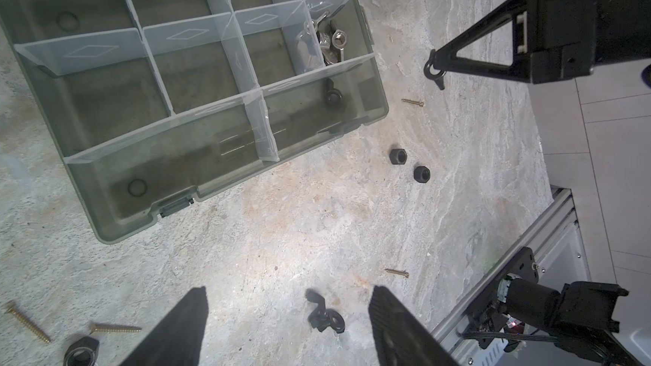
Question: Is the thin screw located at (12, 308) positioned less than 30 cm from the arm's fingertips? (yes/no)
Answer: yes

